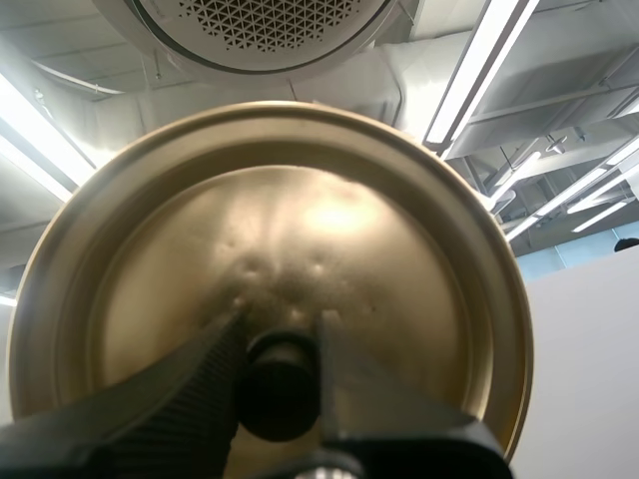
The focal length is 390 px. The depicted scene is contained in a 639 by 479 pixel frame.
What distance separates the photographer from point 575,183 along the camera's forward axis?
417.8 centimetres

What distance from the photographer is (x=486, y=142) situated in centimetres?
268.1

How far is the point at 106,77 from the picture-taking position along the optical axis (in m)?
2.055

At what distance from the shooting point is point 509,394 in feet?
0.475

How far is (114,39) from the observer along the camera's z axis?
187.1cm

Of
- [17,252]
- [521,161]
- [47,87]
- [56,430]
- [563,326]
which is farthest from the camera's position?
[521,161]

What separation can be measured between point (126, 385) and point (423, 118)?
2.325 meters

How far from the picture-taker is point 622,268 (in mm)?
602

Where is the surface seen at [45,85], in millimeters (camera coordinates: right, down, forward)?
(-1362, -744, 1862)

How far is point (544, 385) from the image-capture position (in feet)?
1.773

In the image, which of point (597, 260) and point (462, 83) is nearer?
point (597, 260)

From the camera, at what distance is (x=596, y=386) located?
545mm

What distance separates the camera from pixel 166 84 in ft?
6.799

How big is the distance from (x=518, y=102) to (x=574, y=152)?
5.135ft

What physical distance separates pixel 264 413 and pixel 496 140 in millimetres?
2936

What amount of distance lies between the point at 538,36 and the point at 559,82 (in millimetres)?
324

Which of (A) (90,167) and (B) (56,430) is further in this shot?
(A) (90,167)

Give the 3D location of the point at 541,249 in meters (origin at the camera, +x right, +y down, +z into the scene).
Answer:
(2.821, 0.150, 5.062)

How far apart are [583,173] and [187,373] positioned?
5268 mm

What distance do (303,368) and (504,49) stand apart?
5.712 feet

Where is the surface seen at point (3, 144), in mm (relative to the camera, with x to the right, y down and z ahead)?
(-1191, -348, 1417)

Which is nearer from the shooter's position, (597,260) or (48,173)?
(597,260)

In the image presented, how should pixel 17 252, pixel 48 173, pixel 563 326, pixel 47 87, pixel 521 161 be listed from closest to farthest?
1. pixel 563 326
2. pixel 48 173
3. pixel 47 87
4. pixel 17 252
5. pixel 521 161
